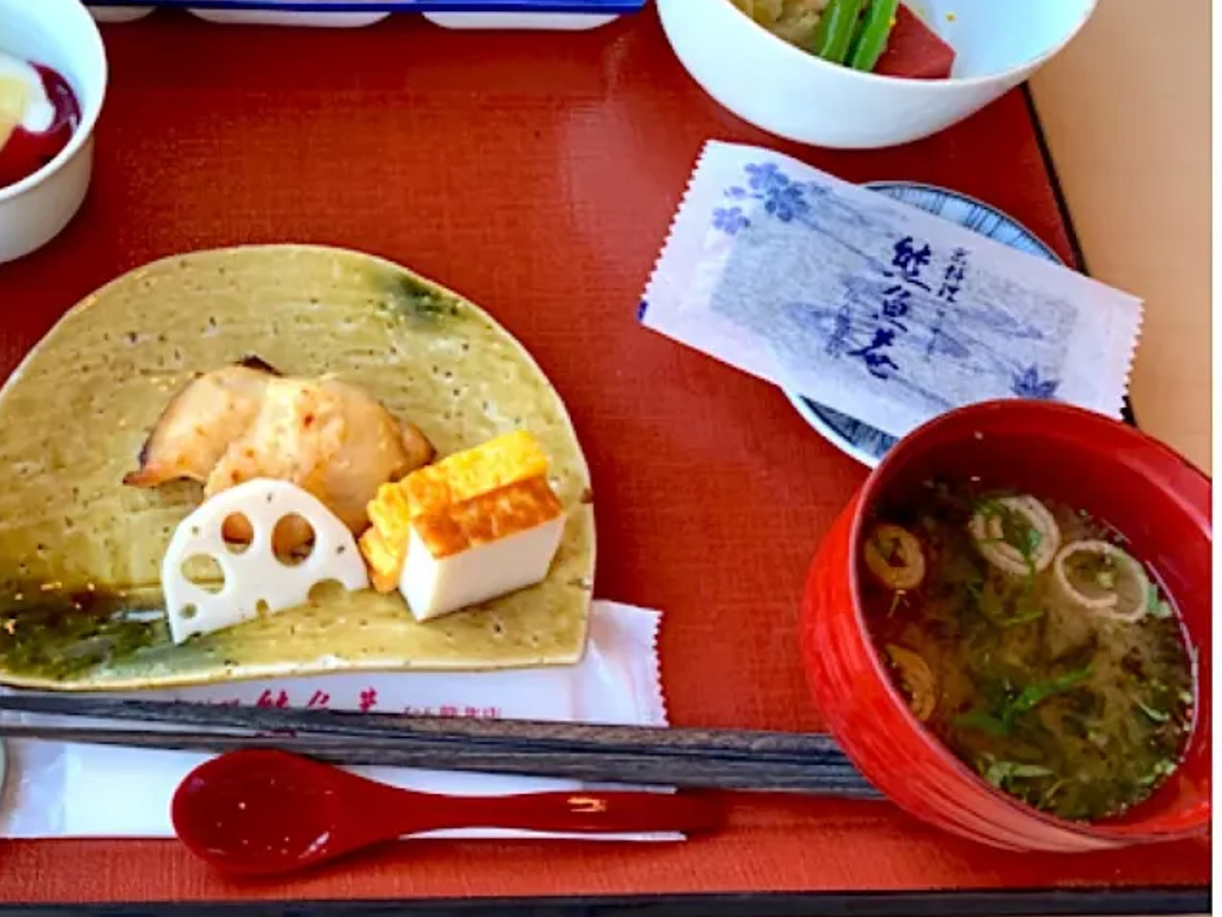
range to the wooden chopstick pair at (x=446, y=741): 483 mm.
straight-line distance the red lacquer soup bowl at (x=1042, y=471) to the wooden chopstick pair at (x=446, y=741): 150 mm.
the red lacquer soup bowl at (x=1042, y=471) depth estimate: 487 mm.
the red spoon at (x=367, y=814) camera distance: 477 mm.
